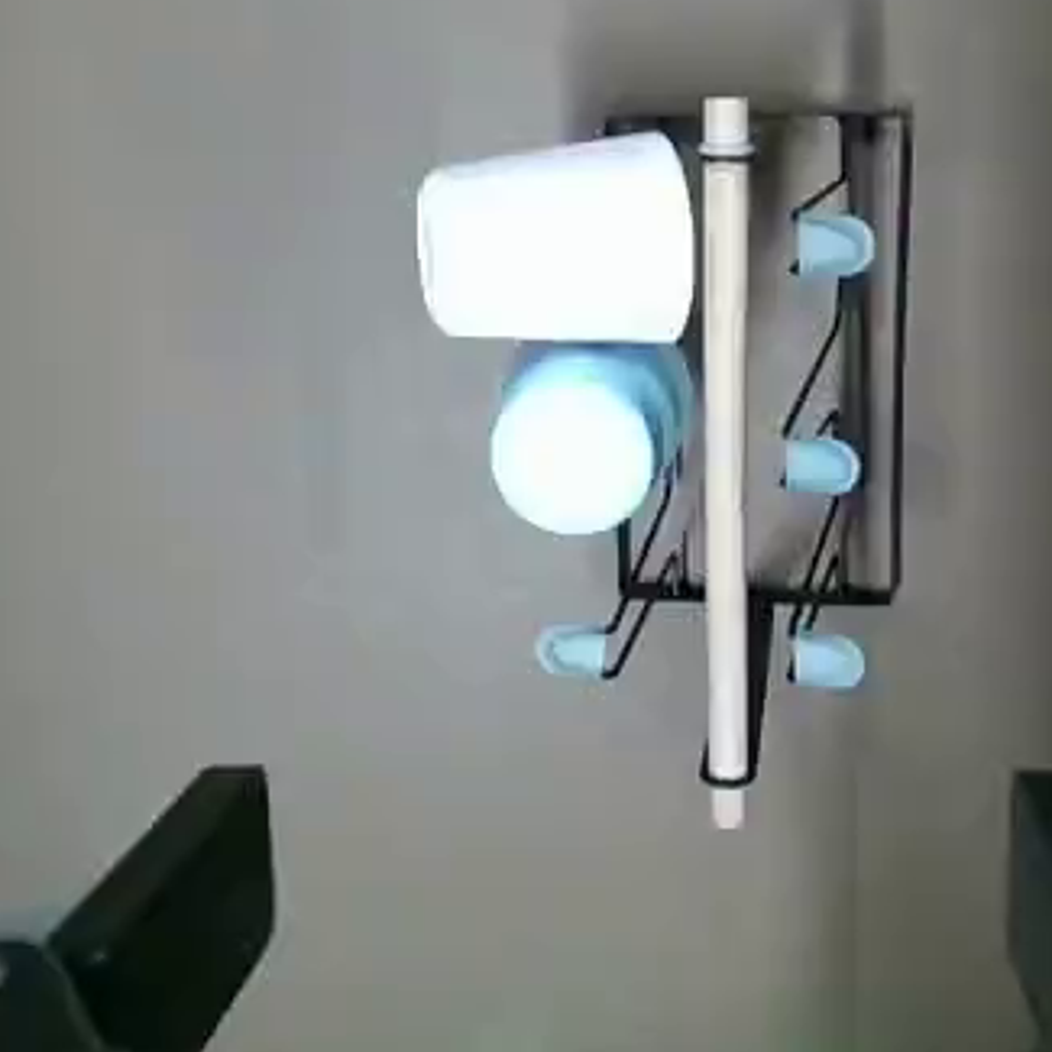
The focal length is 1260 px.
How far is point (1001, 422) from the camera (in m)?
0.577
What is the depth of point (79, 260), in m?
0.594
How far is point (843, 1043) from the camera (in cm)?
65.4
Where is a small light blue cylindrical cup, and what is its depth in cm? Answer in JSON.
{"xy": [590, 425], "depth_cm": 42.2}
